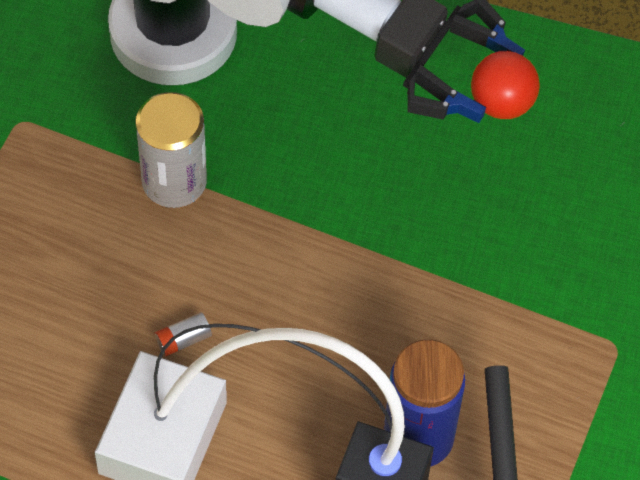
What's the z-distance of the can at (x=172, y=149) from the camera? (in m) 2.08
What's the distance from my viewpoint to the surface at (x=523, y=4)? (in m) 3.09
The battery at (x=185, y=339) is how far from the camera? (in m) 2.09
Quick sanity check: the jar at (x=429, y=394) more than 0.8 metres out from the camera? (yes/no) Yes
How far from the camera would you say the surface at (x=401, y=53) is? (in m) 2.05
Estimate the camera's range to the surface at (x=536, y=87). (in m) 2.04
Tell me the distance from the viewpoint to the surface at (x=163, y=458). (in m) 1.99
